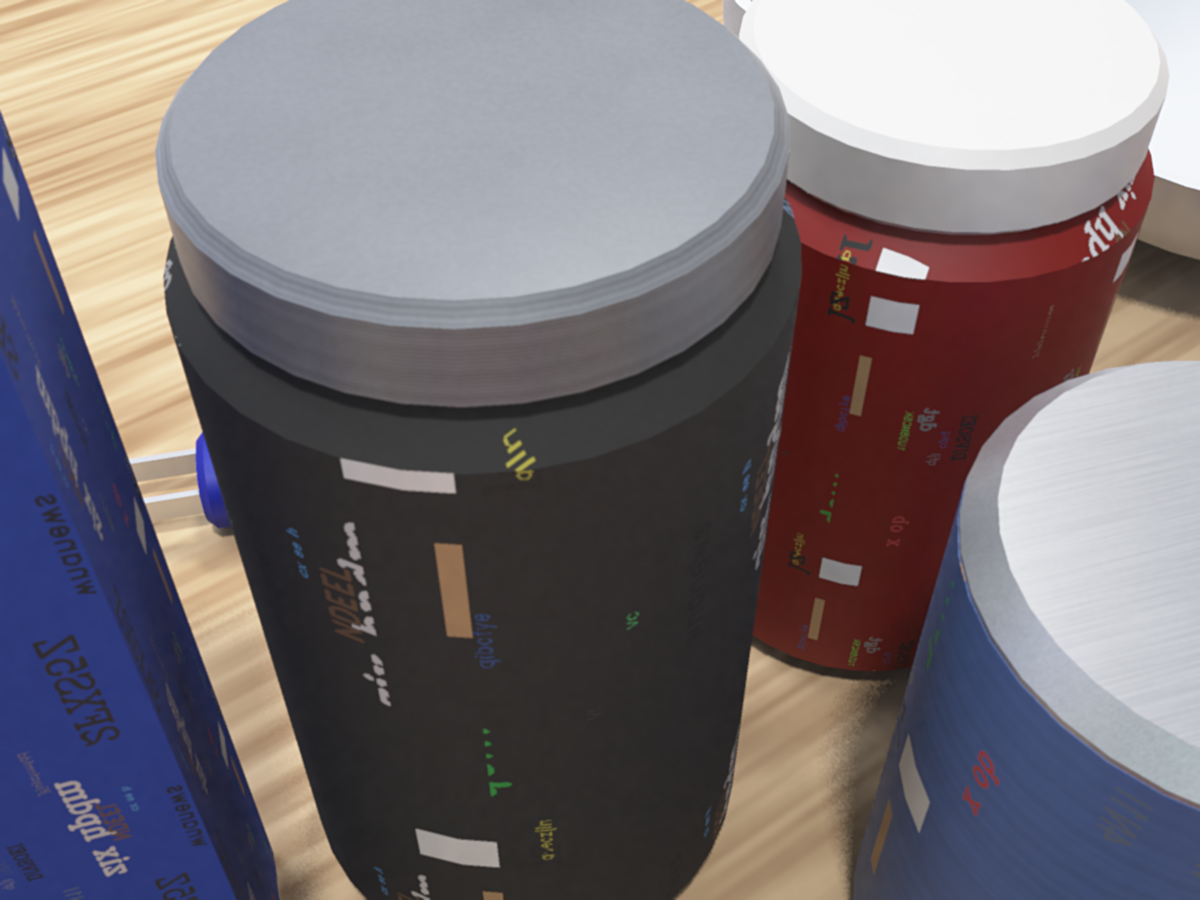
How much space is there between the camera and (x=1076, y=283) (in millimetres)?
212

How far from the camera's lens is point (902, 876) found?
0.695 ft

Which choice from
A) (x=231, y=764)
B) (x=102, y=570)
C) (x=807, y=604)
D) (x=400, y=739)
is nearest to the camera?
(x=102, y=570)

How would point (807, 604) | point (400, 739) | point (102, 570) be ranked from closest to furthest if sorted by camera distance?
point (102, 570) < point (400, 739) < point (807, 604)

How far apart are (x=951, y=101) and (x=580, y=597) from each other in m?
0.094

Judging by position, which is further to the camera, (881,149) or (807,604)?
(807,604)

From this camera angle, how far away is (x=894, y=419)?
22.8cm

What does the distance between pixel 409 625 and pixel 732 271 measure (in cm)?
5.9

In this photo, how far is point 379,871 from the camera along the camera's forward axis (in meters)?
0.231

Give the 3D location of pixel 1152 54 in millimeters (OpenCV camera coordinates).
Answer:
(84, -60, 211)

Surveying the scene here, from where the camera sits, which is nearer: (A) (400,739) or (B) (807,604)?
(A) (400,739)

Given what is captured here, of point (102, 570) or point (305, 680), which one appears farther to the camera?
point (305, 680)

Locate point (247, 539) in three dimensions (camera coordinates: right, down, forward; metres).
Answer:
(-0.046, 0.012, 0.181)

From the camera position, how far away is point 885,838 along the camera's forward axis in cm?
21.9

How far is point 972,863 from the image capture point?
0.188 metres

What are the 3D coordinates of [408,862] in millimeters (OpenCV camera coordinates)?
(-31, 66, 221)

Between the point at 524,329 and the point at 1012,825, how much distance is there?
0.300 ft

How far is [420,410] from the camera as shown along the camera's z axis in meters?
0.149

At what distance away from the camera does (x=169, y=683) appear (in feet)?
0.562

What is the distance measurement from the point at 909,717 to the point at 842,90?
93 mm

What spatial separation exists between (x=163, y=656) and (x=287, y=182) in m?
0.062

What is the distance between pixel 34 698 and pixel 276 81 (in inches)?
2.97

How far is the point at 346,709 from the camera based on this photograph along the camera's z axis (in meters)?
0.193
